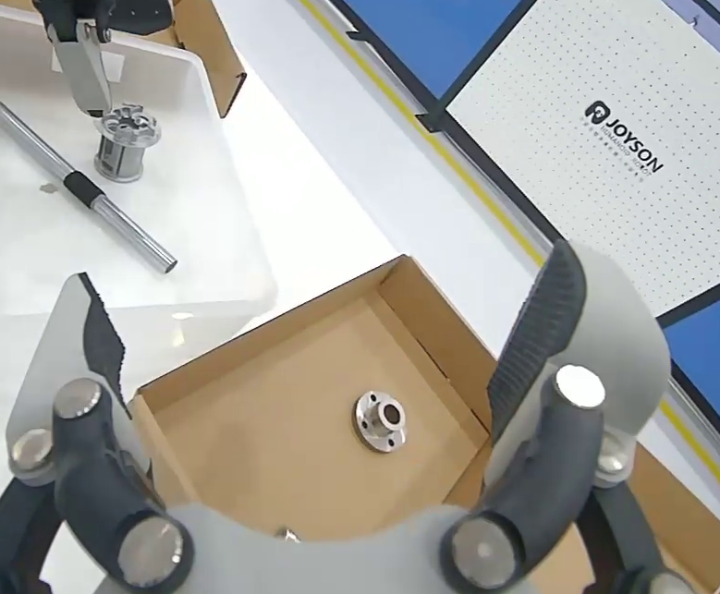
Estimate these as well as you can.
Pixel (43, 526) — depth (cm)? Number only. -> 7.8
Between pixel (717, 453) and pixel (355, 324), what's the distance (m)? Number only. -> 1.974
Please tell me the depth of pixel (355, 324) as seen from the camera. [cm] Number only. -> 45.4
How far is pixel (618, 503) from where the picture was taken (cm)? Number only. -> 8.3
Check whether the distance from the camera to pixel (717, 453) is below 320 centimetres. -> Yes
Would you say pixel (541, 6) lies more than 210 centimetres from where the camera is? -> No
